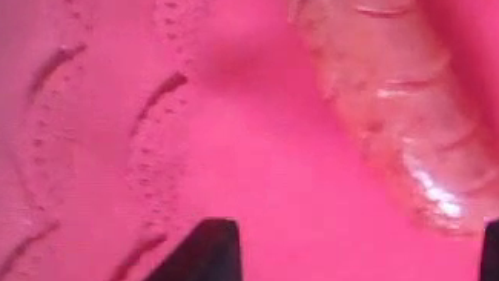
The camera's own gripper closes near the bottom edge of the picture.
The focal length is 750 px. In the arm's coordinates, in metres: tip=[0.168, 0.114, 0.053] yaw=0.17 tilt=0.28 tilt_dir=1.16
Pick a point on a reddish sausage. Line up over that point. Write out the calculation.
Reddish sausage: pixel (375, 95)
Going straight down, the gripper lands at: (316, 167)
Gap right in the picture ≈ 0.010 m
Gap up in the picture ≈ 0.022 m
Picture right, in the arm's axes = (cos(yaw), sin(yaw)) = (cos(0.17), sin(0.17)) = (0.986, 0.169)
Picture up, in the arm's axes = (-sin(yaw), cos(yaw)) = (-0.169, 0.986)
Move = gap right × picture right + gap up × picture up = 0.010 × (0.986, 0.169) + 0.022 × (-0.169, 0.986) = (0.006, 0.023) m
Target = tip + move = (0.168, 0.114) + (0.006, 0.023) = (0.174, 0.137) m
Distance to move = √(0.006² + 0.023²) = 0.024 m
Lined up already (within 0.02 m)? 0.024 ≥ 0.02, so no
